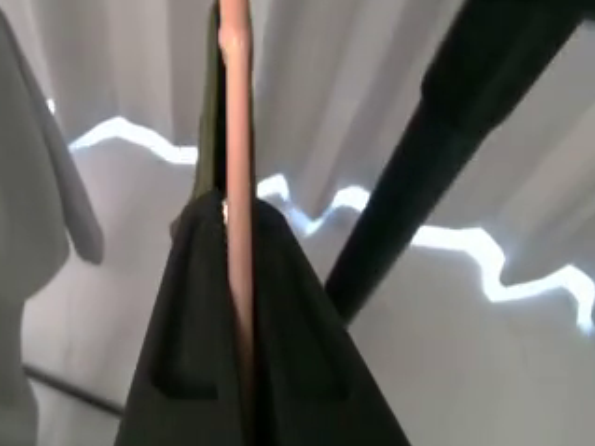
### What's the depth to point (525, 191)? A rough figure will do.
Approx. 126 cm

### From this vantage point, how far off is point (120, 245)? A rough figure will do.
Approx. 129 cm

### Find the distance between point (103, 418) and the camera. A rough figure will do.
Approx. 110 cm

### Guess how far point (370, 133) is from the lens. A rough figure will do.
Approx. 120 cm

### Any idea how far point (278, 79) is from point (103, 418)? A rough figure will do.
Approx. 72 cm

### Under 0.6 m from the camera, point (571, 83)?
No

